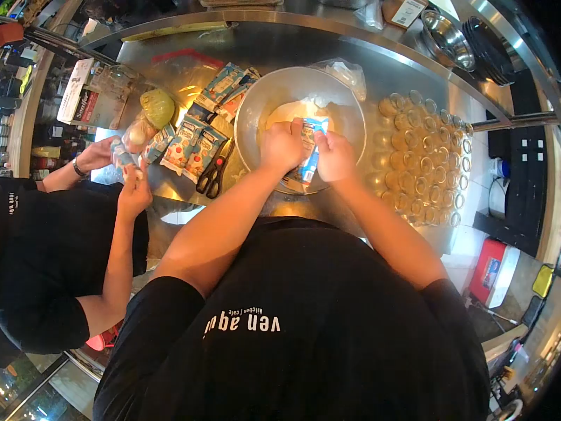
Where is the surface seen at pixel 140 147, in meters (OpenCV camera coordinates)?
(-0.446, -0.209, 0.571)

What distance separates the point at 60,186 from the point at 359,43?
108.6 cm

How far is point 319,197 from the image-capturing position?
25.08 inches

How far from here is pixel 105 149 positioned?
416 mm

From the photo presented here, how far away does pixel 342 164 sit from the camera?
38.4 cm

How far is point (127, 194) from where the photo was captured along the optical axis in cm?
39.6

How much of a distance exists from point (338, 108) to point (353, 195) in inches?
11.79

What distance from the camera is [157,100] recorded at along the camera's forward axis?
532mm

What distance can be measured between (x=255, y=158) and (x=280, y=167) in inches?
6.64

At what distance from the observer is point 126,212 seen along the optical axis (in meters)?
0.393

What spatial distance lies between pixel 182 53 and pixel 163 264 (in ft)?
2.369

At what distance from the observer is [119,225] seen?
1.289 feet

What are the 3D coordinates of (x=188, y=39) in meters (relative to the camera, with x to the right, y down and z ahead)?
(-0.309, -0.622, 0.545)

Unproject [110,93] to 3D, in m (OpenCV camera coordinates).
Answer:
(-0.566, -0.410, 0.481)

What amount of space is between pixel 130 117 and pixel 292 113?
1.992ft

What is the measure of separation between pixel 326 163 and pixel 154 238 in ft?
1.995

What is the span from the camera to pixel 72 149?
111.3cm

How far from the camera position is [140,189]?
16.17 inches
